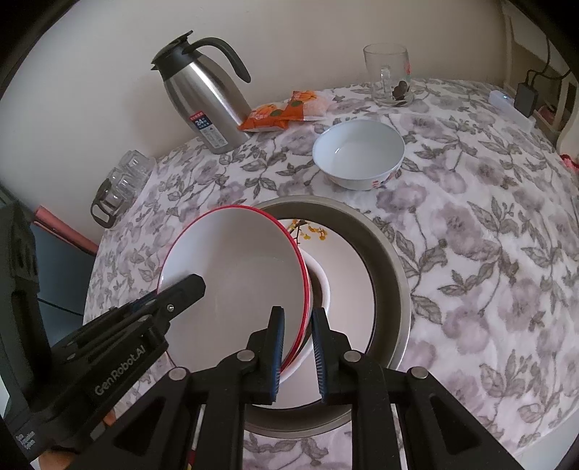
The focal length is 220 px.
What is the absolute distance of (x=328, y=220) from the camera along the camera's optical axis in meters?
0.208

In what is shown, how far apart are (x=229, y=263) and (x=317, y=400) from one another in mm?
126

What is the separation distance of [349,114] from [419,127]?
0.131 metres

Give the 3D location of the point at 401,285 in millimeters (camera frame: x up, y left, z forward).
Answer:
(-24, -83, 157)

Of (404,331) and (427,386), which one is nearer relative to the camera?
(427,386)

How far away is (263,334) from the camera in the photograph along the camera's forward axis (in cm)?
9.6

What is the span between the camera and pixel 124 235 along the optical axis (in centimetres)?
48.0

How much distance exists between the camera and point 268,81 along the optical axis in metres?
0.411

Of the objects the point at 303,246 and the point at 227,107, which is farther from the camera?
the point at 227,107

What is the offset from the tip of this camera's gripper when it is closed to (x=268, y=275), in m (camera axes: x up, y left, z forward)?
(0.022, 0.019, 0.024)

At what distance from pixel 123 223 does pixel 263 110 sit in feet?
1.658

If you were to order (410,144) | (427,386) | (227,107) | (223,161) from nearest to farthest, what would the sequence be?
1. (427,386)
2. (410,144)
3. (227,107)
4. (223,161)

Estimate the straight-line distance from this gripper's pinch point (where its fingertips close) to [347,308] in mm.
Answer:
61

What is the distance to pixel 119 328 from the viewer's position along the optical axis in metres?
0.085

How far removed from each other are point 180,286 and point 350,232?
14.6 centimetres

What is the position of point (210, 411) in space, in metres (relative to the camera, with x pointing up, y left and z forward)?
(-0.045, 0.024, 0.049)

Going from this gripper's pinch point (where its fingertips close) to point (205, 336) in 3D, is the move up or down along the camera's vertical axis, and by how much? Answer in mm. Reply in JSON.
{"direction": "down", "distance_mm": 24}

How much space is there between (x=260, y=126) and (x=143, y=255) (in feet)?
1.181

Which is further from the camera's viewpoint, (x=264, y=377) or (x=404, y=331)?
(x=404, y=331)

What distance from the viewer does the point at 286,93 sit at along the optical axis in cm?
44.4

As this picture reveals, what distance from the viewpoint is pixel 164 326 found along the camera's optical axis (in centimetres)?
10.2

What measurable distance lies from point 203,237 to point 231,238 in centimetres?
2.1

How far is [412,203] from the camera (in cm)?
24.0

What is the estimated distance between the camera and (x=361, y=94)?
358 millimetres

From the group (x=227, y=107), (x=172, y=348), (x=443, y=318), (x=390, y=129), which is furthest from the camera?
(x=227, y=107)

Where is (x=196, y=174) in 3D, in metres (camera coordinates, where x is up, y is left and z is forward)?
(0.177, 0.215, 0.435)

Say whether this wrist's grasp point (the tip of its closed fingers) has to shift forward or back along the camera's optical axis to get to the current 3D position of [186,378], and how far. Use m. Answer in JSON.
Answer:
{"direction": "back", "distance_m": 0.067}
